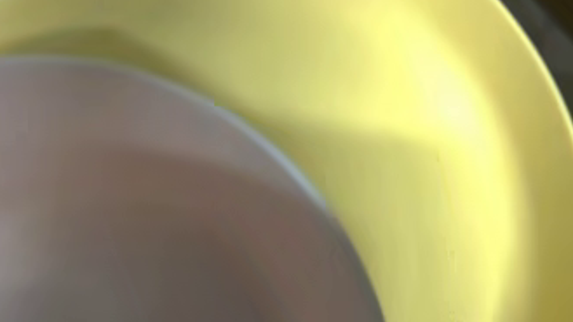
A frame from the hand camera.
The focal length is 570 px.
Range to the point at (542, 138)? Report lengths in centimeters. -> 13.0 cm.
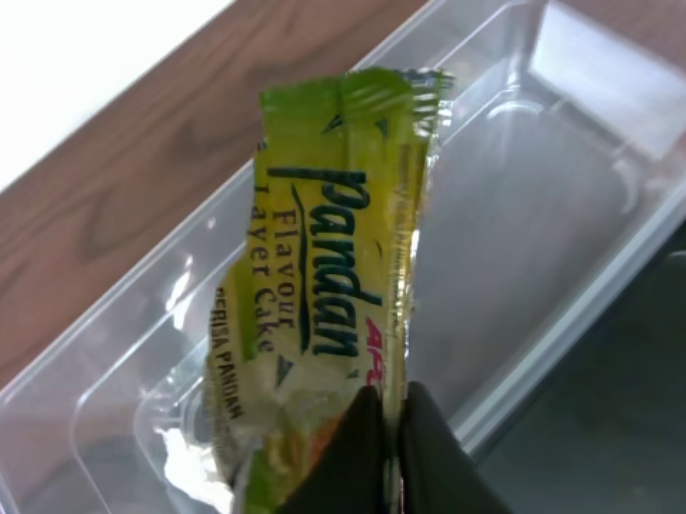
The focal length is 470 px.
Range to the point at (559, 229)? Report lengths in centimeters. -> 25.4 cm.
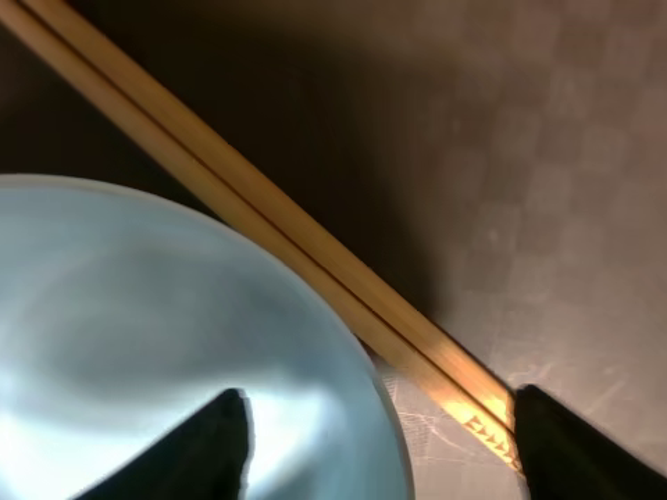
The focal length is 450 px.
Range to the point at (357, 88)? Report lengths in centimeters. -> 11.4 cm.
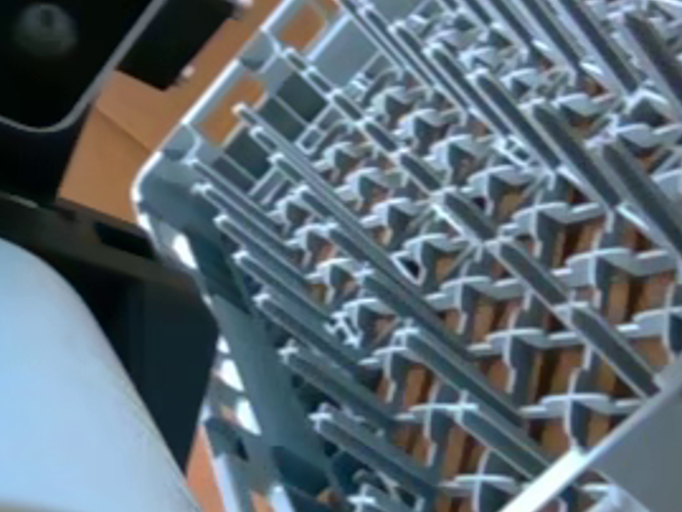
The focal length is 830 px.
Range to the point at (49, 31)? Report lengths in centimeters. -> 12.6 cm.
